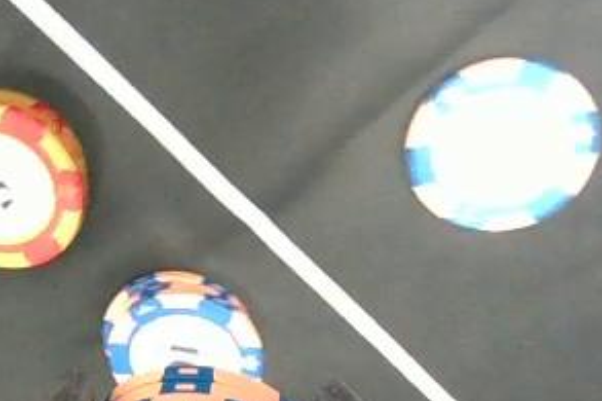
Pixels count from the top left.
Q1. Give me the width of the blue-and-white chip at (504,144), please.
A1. roughly 0.043 meters

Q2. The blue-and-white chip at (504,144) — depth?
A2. roughly 0.180 meters

